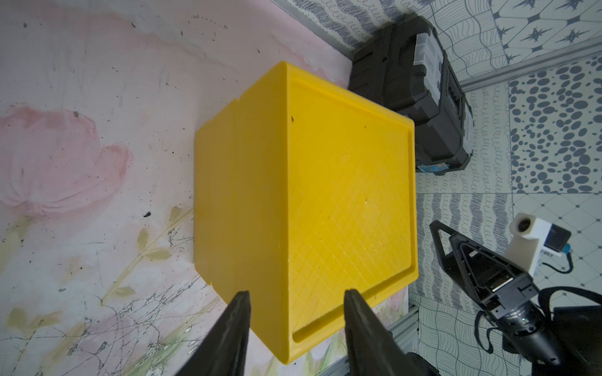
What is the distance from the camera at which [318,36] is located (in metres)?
0.489

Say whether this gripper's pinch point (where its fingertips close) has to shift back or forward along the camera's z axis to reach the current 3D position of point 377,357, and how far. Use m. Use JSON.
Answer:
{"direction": "back", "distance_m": 0.034}

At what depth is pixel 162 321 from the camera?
10.79 inches

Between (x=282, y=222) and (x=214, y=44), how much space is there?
32.1cm

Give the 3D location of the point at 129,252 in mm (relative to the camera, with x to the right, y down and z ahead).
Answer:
(-205, 78, 256)

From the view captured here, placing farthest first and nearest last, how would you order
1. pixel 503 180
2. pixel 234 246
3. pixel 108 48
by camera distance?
1. pixel 503 180
2. pixel 108 48
3. pixel 234 246

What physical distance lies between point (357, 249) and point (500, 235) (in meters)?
0.683

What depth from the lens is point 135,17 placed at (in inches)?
10.59

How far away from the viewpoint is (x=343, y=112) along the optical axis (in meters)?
0.186

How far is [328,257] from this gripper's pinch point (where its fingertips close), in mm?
76

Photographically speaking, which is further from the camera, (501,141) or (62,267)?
(501,141)

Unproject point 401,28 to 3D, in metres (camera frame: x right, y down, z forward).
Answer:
(0.225, -0.319, 0.461)

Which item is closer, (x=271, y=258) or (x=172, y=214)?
(x=271, y=258)

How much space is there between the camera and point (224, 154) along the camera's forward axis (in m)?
0.225

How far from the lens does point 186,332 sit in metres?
0.290

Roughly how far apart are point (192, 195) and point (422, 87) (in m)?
0.450

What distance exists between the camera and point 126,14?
0.864 feet

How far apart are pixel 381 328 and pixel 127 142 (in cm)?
31.7

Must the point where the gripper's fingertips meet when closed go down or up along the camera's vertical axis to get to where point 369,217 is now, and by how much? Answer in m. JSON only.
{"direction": "up", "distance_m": 0.020}

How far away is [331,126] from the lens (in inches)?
6.93

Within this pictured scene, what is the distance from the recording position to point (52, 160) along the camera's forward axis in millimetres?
220

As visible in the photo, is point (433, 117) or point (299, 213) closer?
point (299, 213)

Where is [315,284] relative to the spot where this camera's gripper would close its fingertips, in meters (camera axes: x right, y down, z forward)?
(0.013, 0.020, 0.062)

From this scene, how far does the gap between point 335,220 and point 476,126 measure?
758mm

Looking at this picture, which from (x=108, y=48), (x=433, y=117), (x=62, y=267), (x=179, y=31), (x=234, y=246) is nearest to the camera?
(x=234, y=246)

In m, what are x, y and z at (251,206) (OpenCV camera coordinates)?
(-0.040, 0.018, 0.179)

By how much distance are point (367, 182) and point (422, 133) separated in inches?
13.92
